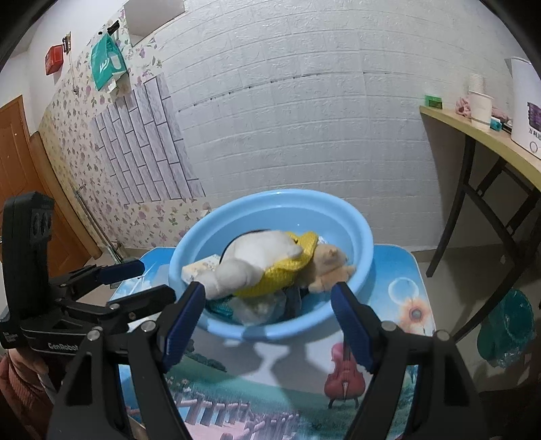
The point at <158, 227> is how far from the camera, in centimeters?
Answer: Around 112.2 cm
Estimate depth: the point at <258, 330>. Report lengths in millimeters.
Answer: Around 152 mm
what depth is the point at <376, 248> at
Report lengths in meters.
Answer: Around 0.318 m
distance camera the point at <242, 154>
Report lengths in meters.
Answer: Around 0.733 m
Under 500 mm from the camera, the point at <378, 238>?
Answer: No
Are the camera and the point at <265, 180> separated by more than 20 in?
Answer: Yes
